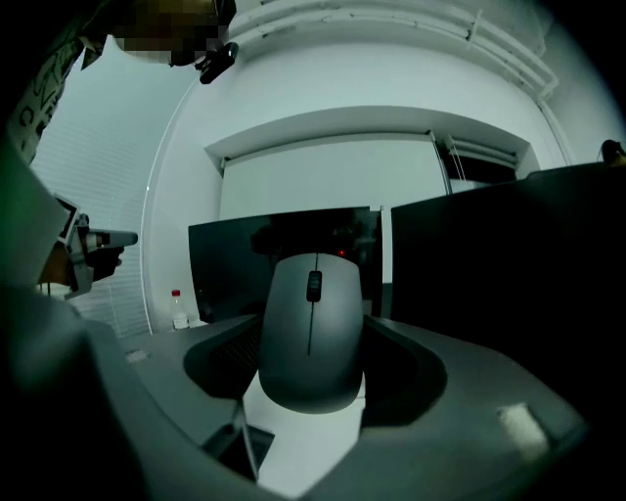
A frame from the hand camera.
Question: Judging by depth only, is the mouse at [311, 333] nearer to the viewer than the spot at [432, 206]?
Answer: Yes.

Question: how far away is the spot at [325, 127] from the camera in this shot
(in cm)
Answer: Roughly 64.2 cm.

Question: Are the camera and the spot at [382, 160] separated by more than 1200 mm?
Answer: No.

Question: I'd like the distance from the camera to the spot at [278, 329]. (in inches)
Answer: Roughly 2.9 in.

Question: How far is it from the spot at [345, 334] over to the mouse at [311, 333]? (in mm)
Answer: Roughly 19 mm.

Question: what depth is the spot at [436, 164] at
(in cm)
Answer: Roughly 56.2 cm.

